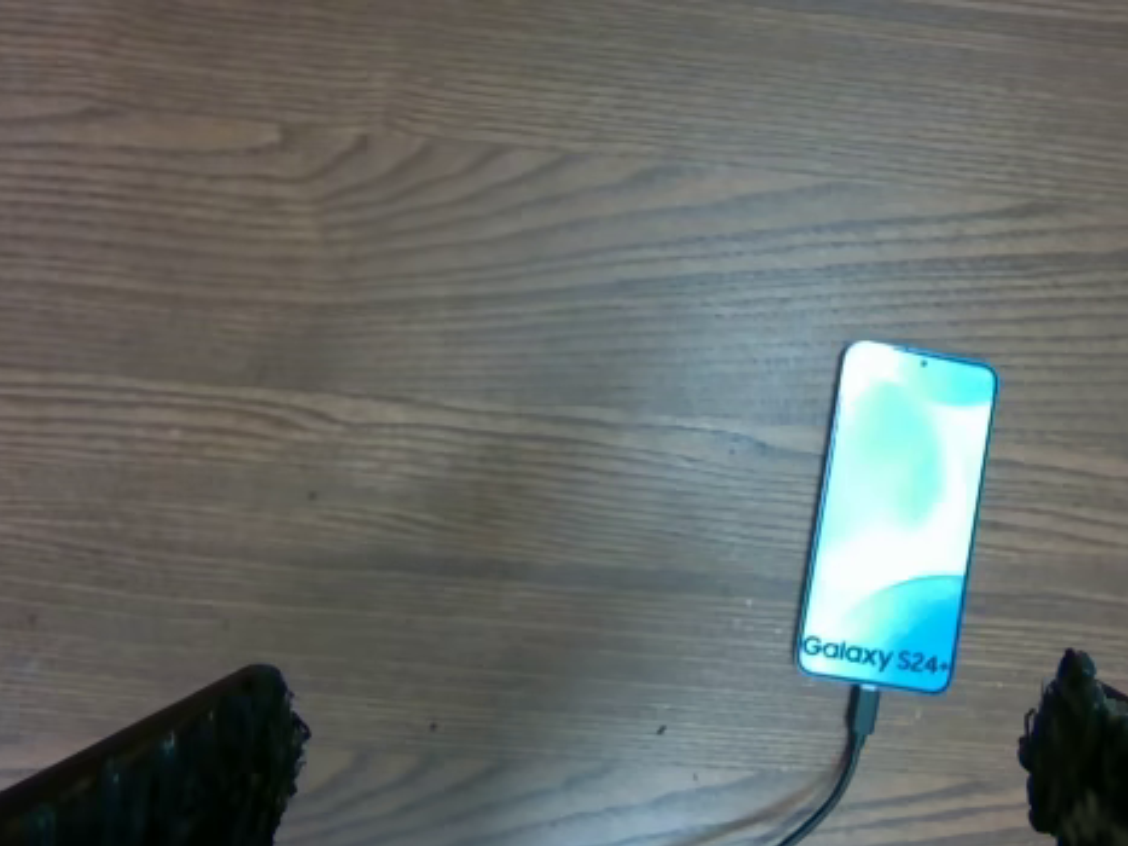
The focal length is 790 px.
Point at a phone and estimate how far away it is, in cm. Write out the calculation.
Position in the image: (894, 545)
Edge pixels: (871, 683), (924, 351)
Size in pixels = sqrt((924 - 871)**2 + (683 - 351)**2) = 336 px
Real size ~ 15.7 cm
Distance = focal length * real size / size in pixels = 790 * 15.7 / 336 = 36.9 cm
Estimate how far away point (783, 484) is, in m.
0.373
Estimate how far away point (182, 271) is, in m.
0.355
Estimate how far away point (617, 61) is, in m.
0.372
